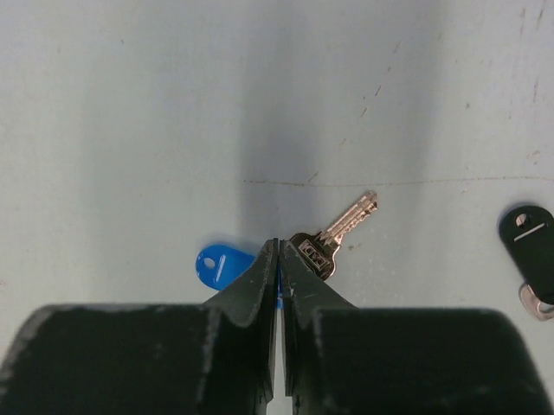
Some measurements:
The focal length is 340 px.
Euclidean distance the blue key at (217, 264) to the black key at (530, 233)	14 cm
Euclidean distance the spot at (369, 129) to the spot at (472, 50)	6 cm
Euclidean distance the spot at (442, 265) to the spot at (525, 228)	4 cm
Euclidean distance the spot at (23, 226) to the spot at (527, 195)	24 cm
the spot at (442, 265) distance from lens	16 cm
the black key at (530, 233) depth from viewpoint	15 cm
